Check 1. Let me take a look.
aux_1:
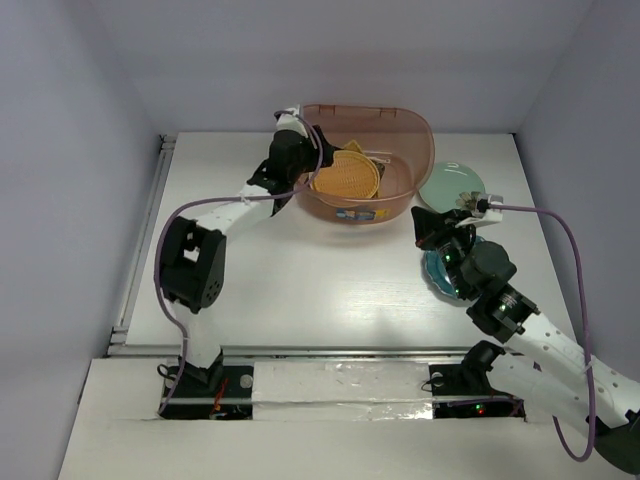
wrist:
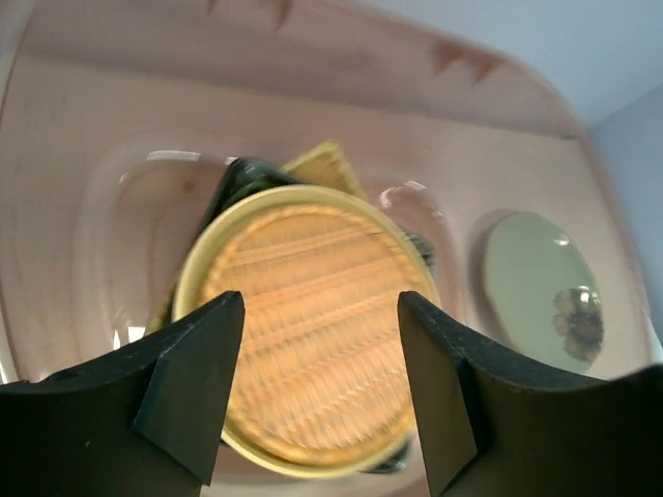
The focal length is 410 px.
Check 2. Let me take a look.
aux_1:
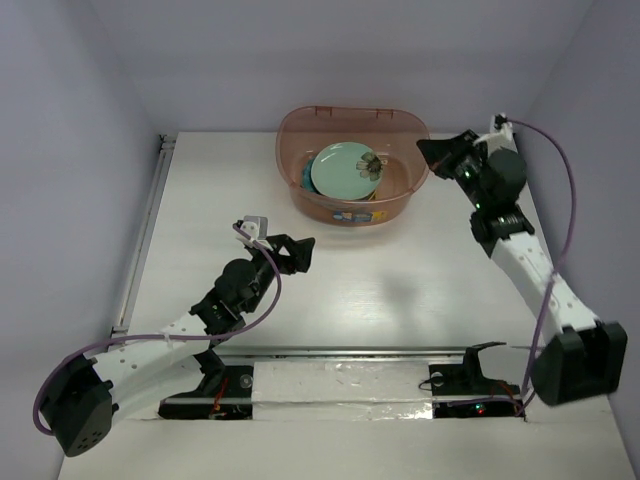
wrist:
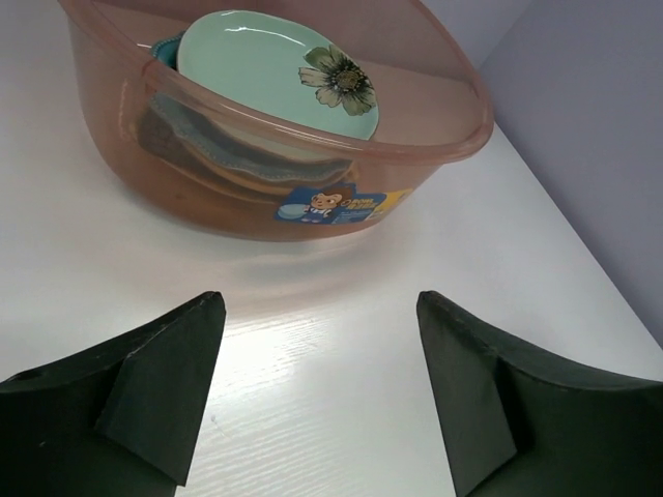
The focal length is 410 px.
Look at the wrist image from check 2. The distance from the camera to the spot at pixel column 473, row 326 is 105 millimeters.
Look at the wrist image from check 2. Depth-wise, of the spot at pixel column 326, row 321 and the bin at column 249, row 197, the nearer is the bin at column 249, row 197.
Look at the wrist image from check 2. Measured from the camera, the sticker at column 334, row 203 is 352 millimeters away.
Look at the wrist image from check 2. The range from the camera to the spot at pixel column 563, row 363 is 80 millimeters.
